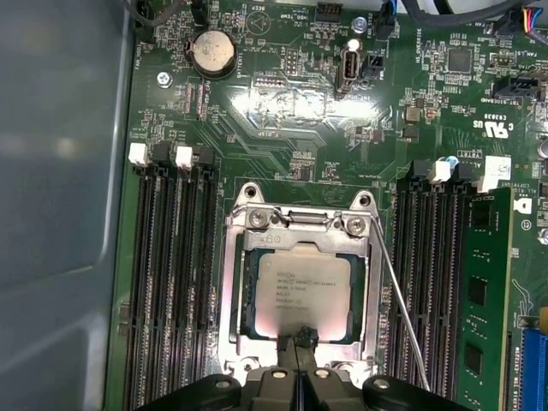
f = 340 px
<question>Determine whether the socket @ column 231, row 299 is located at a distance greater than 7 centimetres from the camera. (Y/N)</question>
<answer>Y</answer>
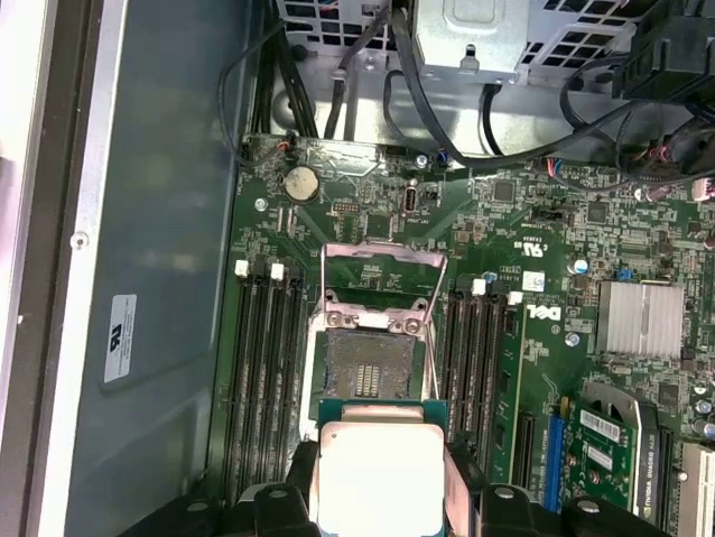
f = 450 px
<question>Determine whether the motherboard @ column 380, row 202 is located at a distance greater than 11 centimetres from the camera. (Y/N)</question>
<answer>Y</answer>
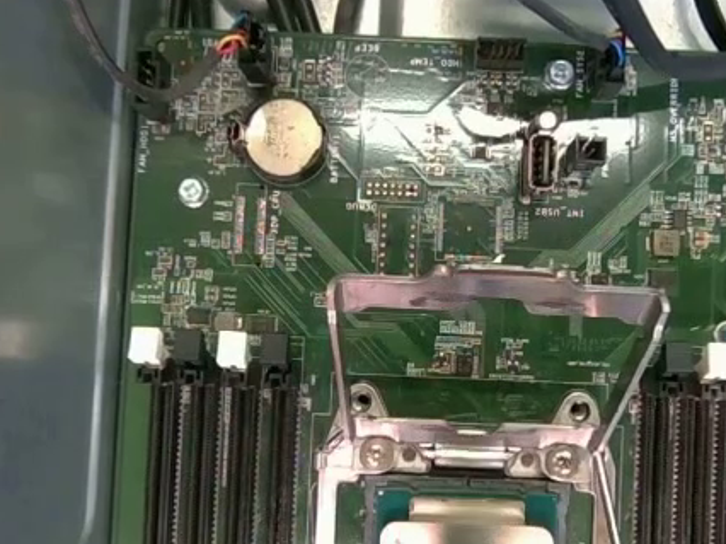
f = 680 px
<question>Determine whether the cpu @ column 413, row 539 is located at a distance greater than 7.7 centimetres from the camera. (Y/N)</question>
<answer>Y</answer>
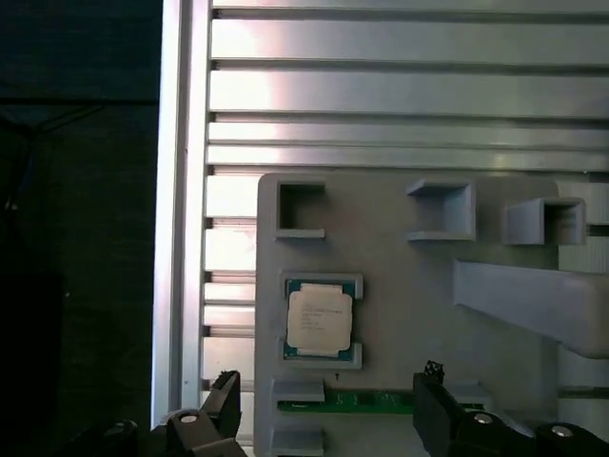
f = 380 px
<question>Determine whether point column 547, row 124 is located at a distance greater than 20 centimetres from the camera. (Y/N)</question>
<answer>Y</answer>
